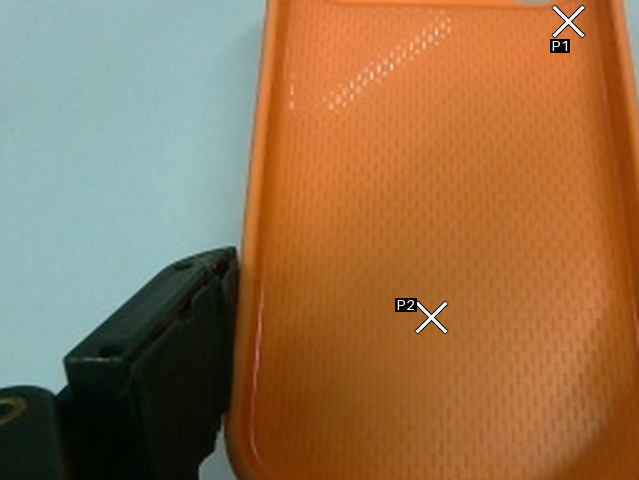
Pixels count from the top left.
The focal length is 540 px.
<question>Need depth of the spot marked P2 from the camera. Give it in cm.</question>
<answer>9.1</answer>
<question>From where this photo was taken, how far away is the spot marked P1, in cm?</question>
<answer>10.6</answer>
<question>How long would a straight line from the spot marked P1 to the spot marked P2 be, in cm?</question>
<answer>6.8</answer>
